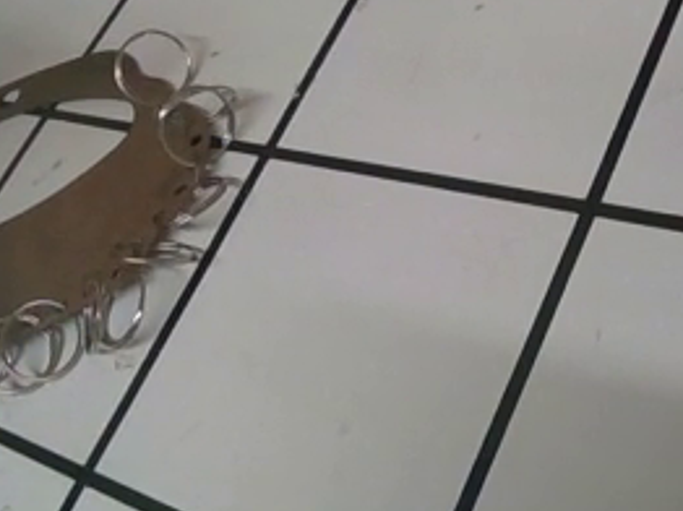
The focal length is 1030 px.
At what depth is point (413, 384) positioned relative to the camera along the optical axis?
233 millimetres

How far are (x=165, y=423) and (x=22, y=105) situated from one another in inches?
6.07

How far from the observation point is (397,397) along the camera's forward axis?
233mm

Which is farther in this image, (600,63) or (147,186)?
(147,186)

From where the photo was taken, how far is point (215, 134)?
0.308 meters

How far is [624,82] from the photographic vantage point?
24.9 cm

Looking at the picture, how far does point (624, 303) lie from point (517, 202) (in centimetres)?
4.0

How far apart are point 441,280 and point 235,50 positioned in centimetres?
12.1

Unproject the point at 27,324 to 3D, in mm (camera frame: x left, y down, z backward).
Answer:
(89, 20, -300)

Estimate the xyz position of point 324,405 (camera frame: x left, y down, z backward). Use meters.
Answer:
(0.004, 0.035, -0.241)

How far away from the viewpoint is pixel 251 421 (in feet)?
0.815

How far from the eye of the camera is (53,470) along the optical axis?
10.59 inches

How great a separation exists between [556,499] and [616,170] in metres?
0.079

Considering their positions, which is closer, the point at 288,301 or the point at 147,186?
the point at 288,301

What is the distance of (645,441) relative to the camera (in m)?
0.202

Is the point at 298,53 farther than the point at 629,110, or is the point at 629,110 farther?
the point at 298,53

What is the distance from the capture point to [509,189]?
0.249 metres
